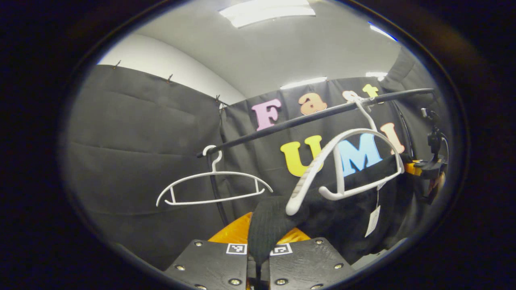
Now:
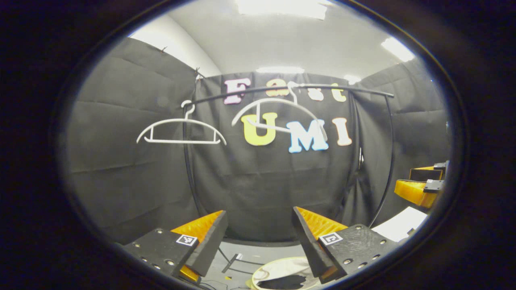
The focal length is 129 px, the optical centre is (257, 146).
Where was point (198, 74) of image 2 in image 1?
[220, 102]
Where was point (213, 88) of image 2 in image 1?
[241, 116]
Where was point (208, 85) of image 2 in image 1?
[234, 114]
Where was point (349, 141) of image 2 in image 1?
[402, 148]
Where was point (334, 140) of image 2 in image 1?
[387, 151]
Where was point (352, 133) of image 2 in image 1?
[402, 137]
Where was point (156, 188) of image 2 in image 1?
[191, 232]
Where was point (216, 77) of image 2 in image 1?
[241, 104]
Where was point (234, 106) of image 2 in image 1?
[268, 135]
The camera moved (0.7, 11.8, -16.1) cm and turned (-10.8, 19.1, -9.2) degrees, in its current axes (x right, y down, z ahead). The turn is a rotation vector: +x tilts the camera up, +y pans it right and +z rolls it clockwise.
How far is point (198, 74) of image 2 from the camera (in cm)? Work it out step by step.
Match in image 1: (220, 102)
Lens distortion: too large to triangulate
Estimated depth ≈ 143.4 cm
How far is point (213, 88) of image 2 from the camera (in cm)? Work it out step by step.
Match in image 1: (241, 116)
Lens distortion: too large to triangulate
Estimated depth ≈ 134.8 cm
